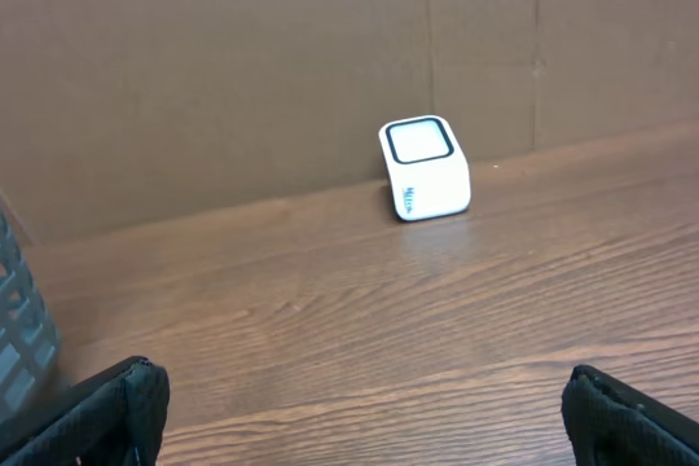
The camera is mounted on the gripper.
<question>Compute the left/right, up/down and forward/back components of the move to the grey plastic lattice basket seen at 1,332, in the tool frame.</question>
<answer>Left 9.1 in / down 4.0 in / forward 5.6 in</answer>
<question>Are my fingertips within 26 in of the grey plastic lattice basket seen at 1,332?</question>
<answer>Yes</answer>
